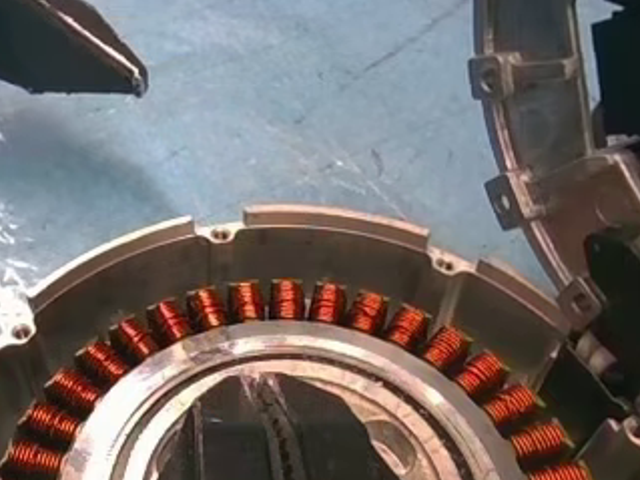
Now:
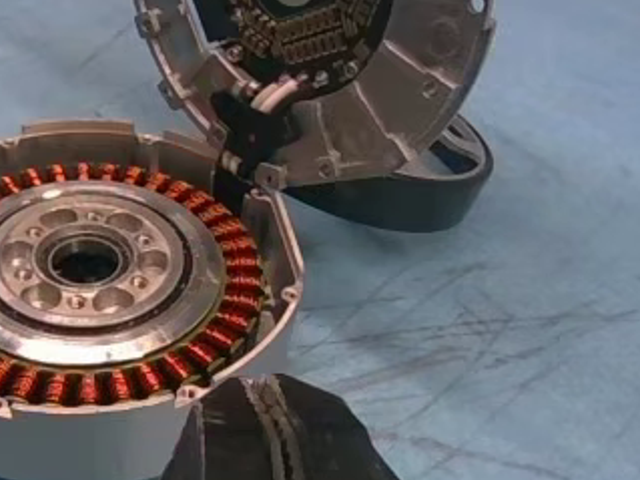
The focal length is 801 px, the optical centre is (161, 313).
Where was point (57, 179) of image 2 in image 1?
[282, 313]
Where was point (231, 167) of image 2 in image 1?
[593, 364]
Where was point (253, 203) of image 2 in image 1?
[622, 443]
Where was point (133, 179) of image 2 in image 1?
[407, 337]
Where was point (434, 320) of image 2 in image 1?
out of view
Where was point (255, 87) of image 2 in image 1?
out of view
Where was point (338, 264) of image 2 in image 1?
out of view
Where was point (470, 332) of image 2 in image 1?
out of view
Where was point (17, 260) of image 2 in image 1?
hidden
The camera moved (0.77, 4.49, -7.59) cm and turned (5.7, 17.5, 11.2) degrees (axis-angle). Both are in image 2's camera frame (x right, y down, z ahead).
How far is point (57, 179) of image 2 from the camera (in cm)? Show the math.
Match in image 1: (282, 313)
Lens distortion: small
Without the rotation = (282, 313) rotated by (-5.7, -17.5, -11.2) degrees = (42, 394)
Shift in y = 394 − 179 = 215 px
Pixels from centre = 394 − 313 = 81 px
Depth = (focal length × move down − pixels from centre × move ahead) ÷ shift = (801 × 4.49 − 81 × (-7.59)) ÷ 215 = (3596.49 − (-614.79)) ÷ 215 = 4211.28 ÷ 215 = 19.6 cm
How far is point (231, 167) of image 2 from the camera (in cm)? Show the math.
Match in image 1: (593, 364)
Lens distortion: small
Without the rotation = (593, 364) rotated by (-5.7, -17.5, -11.2) degrees = (326, 381)
Shift in y = 381 − 167 = 214 px
Pixels from centre = 381 − 313 = 68 px
Depth = (focal length × move down − pixels from centre × move ahead) ÷ shift = (801 × 4.49 − 68 × (-7.59)) ÷ 214 = (3596.49 − (-516.12)) ÷ 214 = 4112.61 ÷ 214 = 19.2 cm
